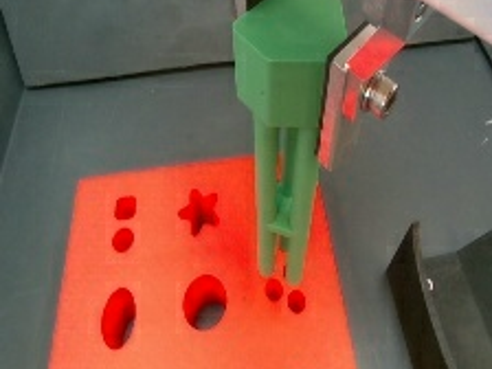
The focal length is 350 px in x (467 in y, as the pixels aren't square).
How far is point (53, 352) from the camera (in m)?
0.26
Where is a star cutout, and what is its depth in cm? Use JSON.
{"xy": [200, 209], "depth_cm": 33.7}
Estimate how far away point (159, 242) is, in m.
0.30
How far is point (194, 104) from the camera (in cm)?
44.4
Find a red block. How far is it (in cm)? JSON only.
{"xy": [135, 363], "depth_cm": 25.9}
